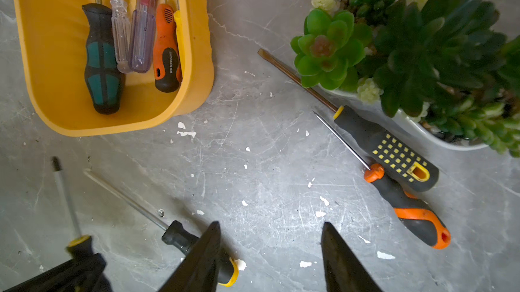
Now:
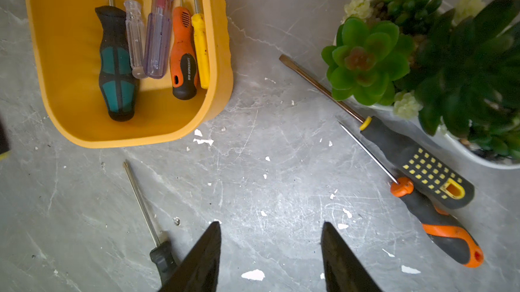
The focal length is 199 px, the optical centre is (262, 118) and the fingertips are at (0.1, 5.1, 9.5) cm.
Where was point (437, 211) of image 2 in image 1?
[407, 195]
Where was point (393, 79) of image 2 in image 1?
[353, 64]
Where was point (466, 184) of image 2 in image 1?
[431, 167]
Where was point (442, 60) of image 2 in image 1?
[397, 46]
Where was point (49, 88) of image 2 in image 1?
[35, 82]
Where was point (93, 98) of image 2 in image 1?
[78, 92]
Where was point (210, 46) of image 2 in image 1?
[185, 38]
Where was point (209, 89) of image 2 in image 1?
[185, 76]
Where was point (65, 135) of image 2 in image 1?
[50, 125]
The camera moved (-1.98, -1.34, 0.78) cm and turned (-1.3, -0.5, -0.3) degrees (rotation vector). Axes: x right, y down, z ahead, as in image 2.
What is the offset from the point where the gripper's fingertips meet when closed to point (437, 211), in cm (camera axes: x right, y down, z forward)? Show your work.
Match in image 1: (407, 195)
Lens distortion: small
Corrected for the turn = (407, 195) rotated by (1.3, 0.5, 0.3) degrees = (408, 191)
Shift in x = 408 - 437 = -29 px
Pixels from centre = 408 - 262 = 146 px
Depth = (focal length * move right - pixels from centre * move ahead) / shift = (199 * (-1.98) - 146 * 0.78) / (-29) = (-394.02 - 113.88) / (-29) = -507.9 / (-29) = 17.5 cm
Right of the camera: about 15.4 cm
Down from the camera: about 7.7 cm
From the fingertips = (right, down, depth) - fingertips = (15.4, 7.7, 17.5) - (0.1, 5.1, 9.5) = (15.3, 2.6, 8.0) cm
Between the fingers? no
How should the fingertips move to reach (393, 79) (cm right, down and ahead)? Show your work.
Match in image 1: (353, 64)
Lens distortion: small
Corrected for the turn = (353, 64) rotated by (1.3, 0.5, 0.3) degrees = (356, 59)
Shift in x = 356 - 393 = -37 px
Pixels from centre = 356 - 262 = 94 px
Depth = (focal length * move right - pixels from centre * move ahead) / shift = (199 * (-1.98) - 94 * 0.78) / (-37) = (-394.02 - 73.32) / (-37) = -467.34 / (-37) = 12.6 cm
Right of the camera: about 8.3 cm
Down from the camera: about -2.3 cm
From the fingertips = (right, down, depth) - fingertips = (8.3, -2.3, 12.6) - (0.1, 5.1, 9.5) = (8.2, -7.4, 3.1) cm
Between the fingers? no
